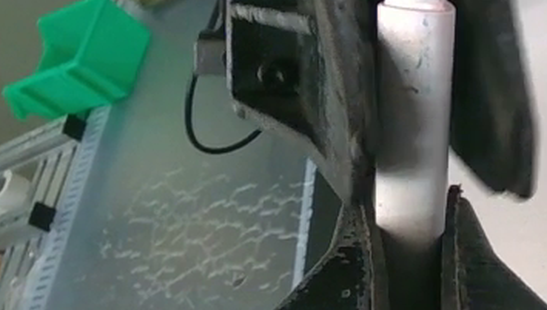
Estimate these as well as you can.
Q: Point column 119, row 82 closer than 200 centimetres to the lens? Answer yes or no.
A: yes
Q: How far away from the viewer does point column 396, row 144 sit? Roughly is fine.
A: ~11 centimetres
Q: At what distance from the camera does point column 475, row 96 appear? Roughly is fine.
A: ~11 centimetres
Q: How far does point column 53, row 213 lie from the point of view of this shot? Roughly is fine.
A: ~83 centimetres
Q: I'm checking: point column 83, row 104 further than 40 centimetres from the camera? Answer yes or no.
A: yes
